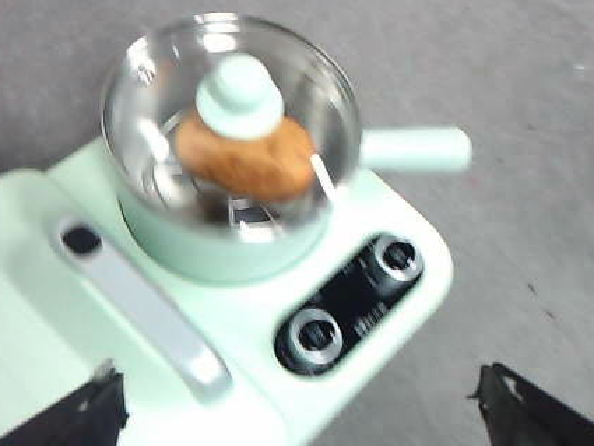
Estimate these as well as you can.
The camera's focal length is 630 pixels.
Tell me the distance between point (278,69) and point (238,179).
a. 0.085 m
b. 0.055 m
a
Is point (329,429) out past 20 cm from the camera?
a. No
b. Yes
b
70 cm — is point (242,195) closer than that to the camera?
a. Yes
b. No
a
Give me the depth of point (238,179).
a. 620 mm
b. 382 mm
b
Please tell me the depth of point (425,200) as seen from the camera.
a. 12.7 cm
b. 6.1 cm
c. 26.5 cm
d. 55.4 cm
d
